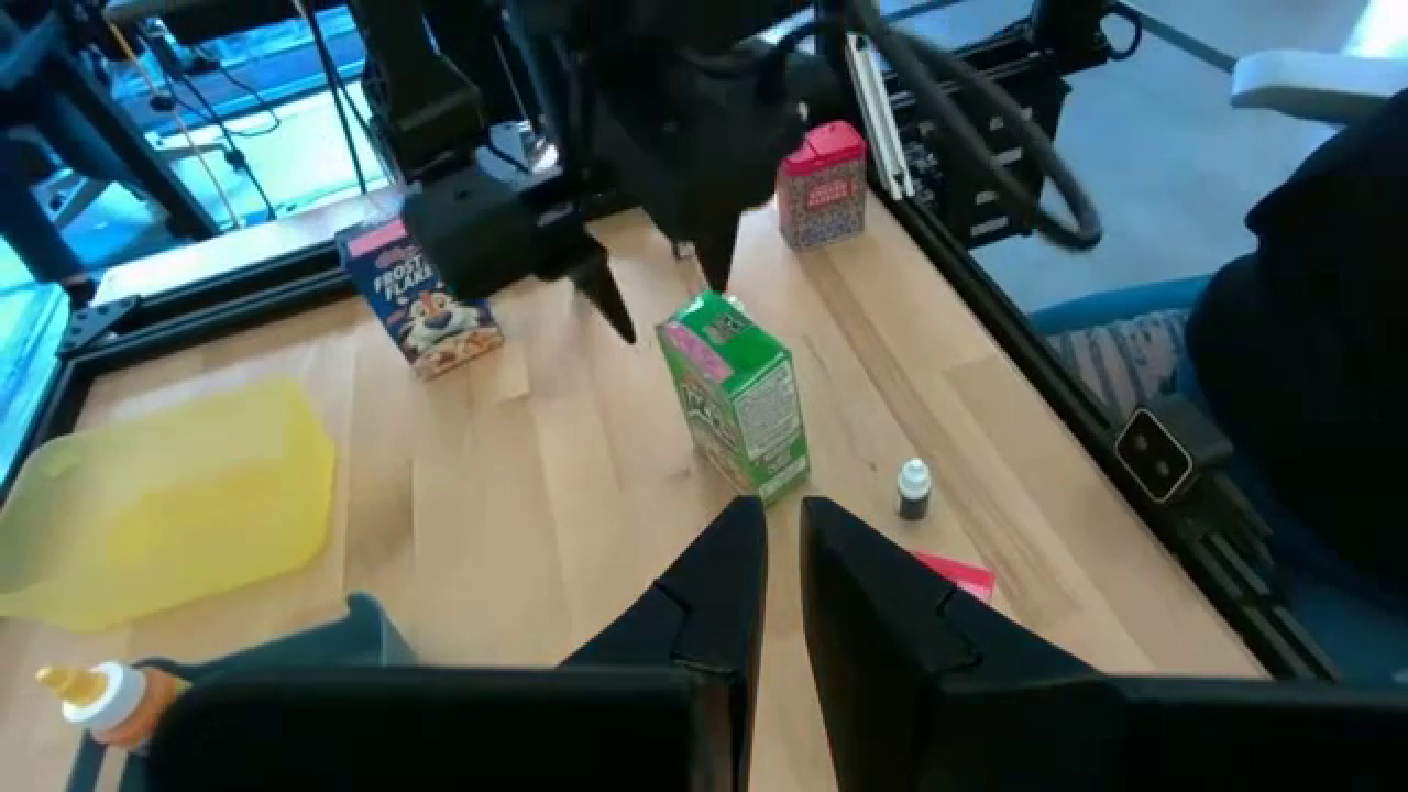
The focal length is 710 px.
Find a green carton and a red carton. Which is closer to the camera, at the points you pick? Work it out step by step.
Green carton: at (731, 364), depth ~ 36.2 cm
Red carton: at (823, 168), depth ~ 54.6 cm
Depths: 36.2 < 54.6
Closer to the camera: green carton
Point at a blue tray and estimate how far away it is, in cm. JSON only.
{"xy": [359, 639], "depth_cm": 40.5}
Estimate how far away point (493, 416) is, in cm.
53.1
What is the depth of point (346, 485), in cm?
51.2
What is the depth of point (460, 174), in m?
0.288
